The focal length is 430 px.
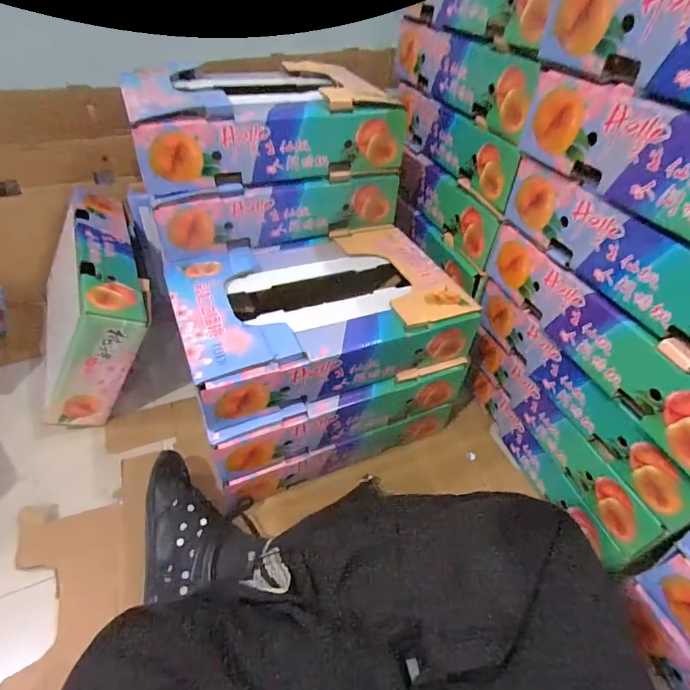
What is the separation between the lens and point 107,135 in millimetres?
866

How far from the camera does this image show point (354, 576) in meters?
0.511

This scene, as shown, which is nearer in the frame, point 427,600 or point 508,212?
point 427,600

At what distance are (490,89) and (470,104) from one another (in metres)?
0.046

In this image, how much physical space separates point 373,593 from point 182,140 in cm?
61.1

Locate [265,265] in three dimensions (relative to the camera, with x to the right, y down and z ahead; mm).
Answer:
(-123, -123, 661)

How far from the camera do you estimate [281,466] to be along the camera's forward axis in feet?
2.133

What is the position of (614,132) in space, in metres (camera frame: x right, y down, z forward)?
(0.269, -0.212, 0.426)

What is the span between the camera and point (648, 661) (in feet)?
1.819

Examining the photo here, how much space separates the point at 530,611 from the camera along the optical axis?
0.449 m

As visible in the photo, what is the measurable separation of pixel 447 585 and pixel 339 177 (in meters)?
0.590

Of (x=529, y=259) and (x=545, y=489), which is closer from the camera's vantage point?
(x=529, y=259)

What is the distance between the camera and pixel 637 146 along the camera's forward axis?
409 millimetres

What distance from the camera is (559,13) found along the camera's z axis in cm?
44.3

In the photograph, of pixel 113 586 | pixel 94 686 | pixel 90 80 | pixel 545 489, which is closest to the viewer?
pixel 94 686

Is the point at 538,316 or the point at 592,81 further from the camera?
the point at 538,316

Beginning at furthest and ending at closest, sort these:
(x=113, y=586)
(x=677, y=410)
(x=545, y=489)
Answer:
(x=545, y=489), (x=113, y=586), (x=677, y=410)

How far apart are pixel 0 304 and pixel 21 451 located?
1.010ft

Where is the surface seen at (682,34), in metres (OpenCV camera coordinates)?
(0.278, -0.255, 0.351)

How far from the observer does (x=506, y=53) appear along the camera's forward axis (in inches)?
22.10

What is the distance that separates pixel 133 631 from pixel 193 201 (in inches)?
20.69

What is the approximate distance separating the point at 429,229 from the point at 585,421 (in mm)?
442

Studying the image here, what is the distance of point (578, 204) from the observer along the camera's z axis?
0.493 metres
